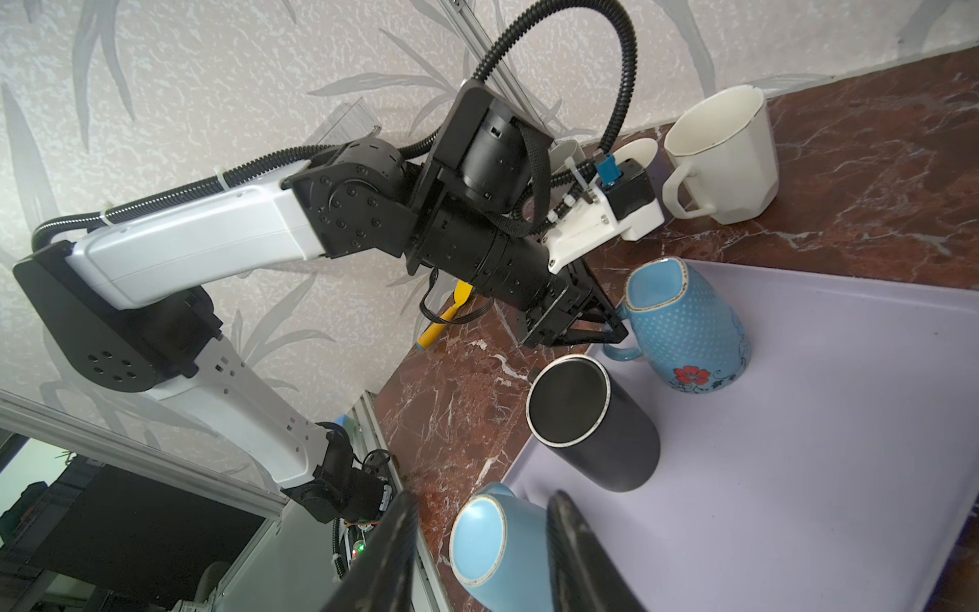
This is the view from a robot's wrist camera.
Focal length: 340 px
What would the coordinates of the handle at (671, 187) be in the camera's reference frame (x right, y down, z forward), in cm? (19.4, -11.2, 34.2)
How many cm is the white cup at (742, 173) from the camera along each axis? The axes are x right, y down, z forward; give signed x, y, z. (25.6, -12.2, 33.1)
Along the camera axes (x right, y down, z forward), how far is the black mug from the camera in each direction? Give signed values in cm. (8.5, 8.0, 26.6)
